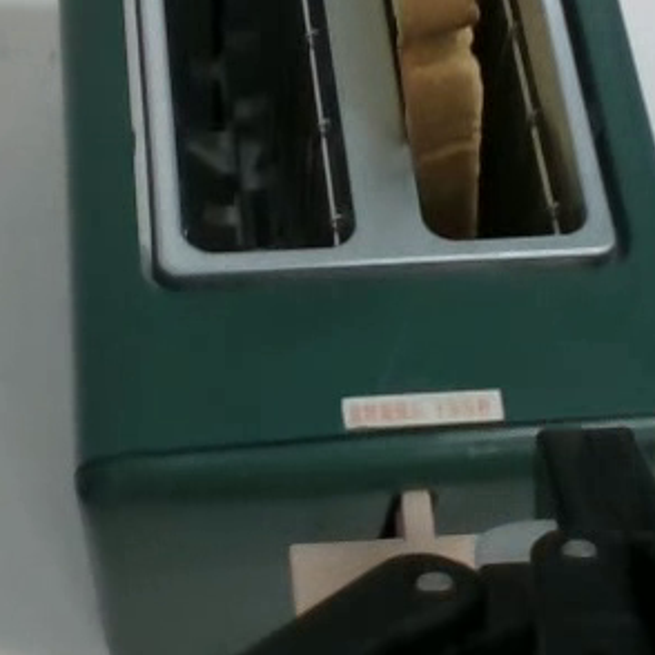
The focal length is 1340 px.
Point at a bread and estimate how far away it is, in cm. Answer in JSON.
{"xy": [437, 63], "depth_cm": 26.7}
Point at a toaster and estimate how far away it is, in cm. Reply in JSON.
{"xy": [326, 375], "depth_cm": 25.3}
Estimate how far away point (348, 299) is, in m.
0.26
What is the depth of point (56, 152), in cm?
45.4
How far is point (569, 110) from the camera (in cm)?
28.7
